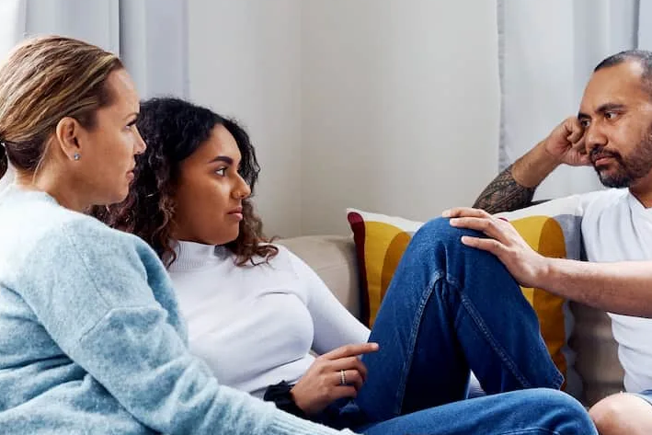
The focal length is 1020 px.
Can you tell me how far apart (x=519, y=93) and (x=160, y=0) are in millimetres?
952

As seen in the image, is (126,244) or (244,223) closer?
(126,244)

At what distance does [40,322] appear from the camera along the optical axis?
52.2 inches

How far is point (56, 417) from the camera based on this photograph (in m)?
1.32

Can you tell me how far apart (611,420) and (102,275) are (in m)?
0.85

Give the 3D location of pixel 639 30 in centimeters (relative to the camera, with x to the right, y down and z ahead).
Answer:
(77, -46, 249)

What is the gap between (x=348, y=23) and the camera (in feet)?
10.2

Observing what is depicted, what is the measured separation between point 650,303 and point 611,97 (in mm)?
567

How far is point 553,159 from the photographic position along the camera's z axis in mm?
2429

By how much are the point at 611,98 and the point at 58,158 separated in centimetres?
123

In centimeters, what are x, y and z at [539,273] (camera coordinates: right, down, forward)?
(37, 10, 176)

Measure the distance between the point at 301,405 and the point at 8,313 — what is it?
53 cm

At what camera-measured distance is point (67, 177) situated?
1.50 meters

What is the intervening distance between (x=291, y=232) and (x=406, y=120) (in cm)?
51

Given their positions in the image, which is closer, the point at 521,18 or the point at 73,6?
the point at 73,6

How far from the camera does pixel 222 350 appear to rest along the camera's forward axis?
177cm

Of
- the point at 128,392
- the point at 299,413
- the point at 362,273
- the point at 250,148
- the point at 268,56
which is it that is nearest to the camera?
the point at 128,392

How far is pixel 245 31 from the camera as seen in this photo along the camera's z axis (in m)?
2.98

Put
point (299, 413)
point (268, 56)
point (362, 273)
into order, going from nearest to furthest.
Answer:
point (299, 413) → point (362, 273) → point (268, 56)

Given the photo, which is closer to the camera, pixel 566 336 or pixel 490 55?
pixel 566 336

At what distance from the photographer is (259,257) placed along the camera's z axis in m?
1.96

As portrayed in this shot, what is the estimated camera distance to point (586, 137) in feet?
7.37

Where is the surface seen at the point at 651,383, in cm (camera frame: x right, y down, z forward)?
(65, 33, 200)
